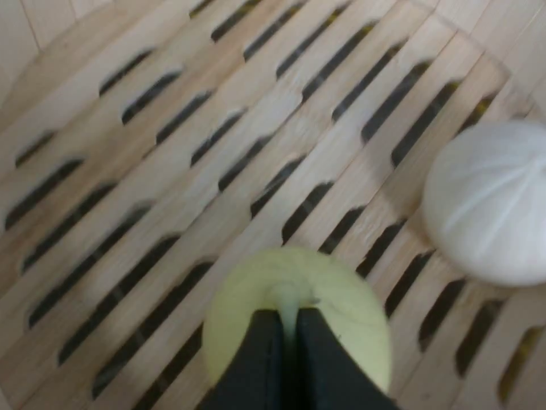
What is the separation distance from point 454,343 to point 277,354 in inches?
3.60

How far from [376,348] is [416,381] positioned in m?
0.037

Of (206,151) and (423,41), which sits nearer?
(206,151)

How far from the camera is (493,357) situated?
165mm

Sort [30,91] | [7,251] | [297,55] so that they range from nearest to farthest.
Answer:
[7,251], [30,91], [297,55]

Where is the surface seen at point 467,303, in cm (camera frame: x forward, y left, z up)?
(17.0, -6.4, -3.2)

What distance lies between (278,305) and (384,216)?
0.226 feet

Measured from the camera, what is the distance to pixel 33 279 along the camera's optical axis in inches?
6.20

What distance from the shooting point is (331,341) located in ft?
0.319

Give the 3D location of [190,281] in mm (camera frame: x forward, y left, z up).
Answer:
(166, 27, -25)

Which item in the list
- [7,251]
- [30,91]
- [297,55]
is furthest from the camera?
[297,55]

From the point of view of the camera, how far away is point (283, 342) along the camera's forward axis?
0.102 metres

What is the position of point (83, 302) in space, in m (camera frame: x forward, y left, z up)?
(0.157, 0.058, -0.030)

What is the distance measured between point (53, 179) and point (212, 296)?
0.067 metres

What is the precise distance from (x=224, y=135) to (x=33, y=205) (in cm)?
6.8

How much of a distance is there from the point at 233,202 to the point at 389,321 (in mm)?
64

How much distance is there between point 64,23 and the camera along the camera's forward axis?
0.609 ft

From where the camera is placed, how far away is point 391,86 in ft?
0.673

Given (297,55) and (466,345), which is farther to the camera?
(297,55)

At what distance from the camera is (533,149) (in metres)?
0.153

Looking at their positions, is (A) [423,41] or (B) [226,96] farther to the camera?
(A) [423,41]

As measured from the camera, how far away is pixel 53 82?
18.4 cm

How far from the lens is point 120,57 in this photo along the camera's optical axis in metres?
0.194
